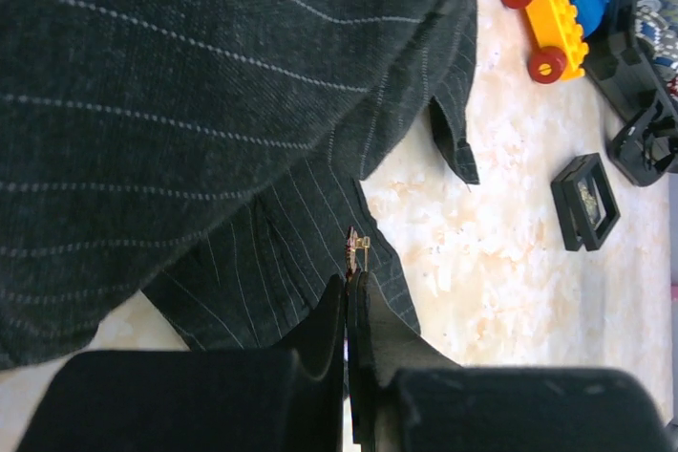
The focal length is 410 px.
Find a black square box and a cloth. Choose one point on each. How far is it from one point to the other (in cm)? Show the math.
Black square box: pixel (579, 185), depth ≈ 37.5 cm
Cloth: pixel (166, 126), depth ≈ 6.0 cm
Difference across the image ≈ 23.4 cm
Depth difference = 37.5 - 6.0 = 31.5 cm
Distance = sqrt(difference across the image^2 + depth difference^2) = sqrt(23.4^2 + 31.5^2) = 39.2 cm
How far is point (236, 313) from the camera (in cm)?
16.2
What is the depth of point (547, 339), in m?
0.352
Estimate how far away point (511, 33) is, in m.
0.322
